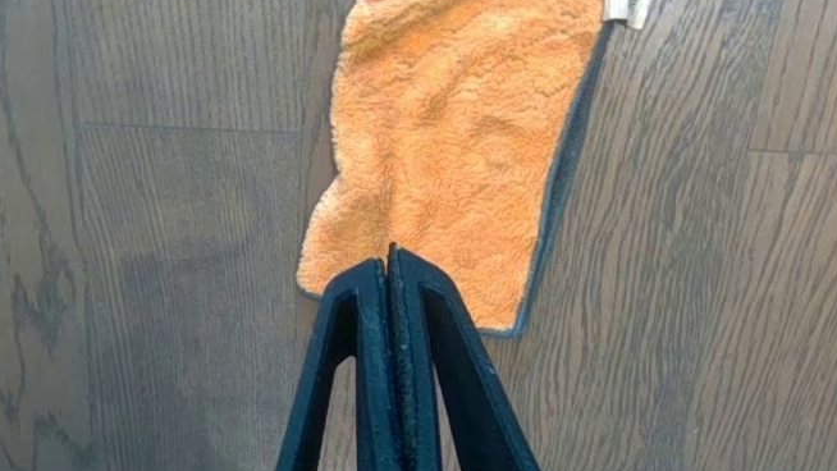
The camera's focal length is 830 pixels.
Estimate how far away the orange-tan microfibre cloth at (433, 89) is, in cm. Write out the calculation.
Real size ≈ 14.1 cm
Edges: (338, 62), (584, 132)
Size in the image = √((584 - 338)² + (132 - 62)²) = 256 px
Distance = focal length × real size / size in the image = 830 × 14.1 / 256 = 45.7 cm
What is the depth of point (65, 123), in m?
0.47
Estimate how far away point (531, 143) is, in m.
0.45
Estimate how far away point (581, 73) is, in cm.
43.2
